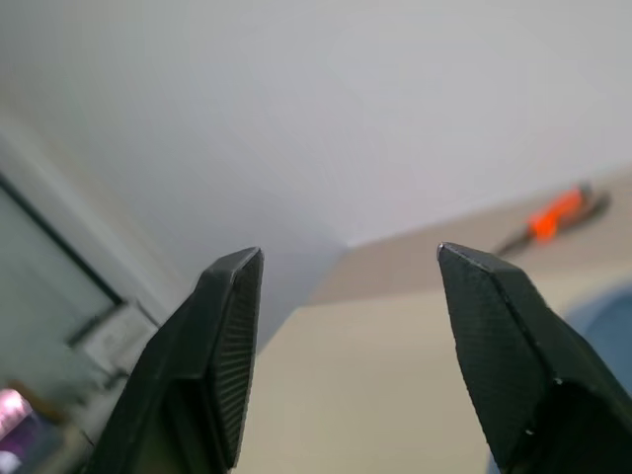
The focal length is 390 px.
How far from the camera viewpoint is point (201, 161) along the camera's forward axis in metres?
0.941

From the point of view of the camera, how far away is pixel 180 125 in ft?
2.983

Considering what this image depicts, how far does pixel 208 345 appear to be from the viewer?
2.40 inches

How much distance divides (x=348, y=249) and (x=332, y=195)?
139 millimetres

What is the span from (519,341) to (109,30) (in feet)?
3.352

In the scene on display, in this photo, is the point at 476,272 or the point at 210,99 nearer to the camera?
the point at 476,272

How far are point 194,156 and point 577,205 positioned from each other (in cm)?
78.9

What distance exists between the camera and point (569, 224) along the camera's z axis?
478mm

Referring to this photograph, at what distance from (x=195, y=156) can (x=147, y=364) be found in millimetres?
946

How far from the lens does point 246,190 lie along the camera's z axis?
920mm

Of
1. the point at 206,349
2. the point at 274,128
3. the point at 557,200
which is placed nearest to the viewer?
the point at 206,349

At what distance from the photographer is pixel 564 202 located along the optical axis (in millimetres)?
501

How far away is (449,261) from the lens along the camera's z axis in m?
0.096

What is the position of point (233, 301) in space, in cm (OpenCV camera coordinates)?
(-1.4, 1.2, 7.2)

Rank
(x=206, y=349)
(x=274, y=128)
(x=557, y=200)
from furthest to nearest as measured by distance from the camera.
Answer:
(x=274, y=128) > (x=557, y=200) > (x=206, y=349)

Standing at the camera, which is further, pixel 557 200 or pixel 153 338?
pixel 557 200

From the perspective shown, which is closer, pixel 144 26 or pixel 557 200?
pixel 557 200

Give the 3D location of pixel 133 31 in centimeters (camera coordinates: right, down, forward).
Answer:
(-37.3, -43.3, 81.0)

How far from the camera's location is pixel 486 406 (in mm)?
75

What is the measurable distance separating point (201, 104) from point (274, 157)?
196 millimetres

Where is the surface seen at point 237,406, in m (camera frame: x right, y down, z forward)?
(-0.014, 0.031, 0.072)

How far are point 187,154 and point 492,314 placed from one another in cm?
97.1

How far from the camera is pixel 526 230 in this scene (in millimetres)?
510
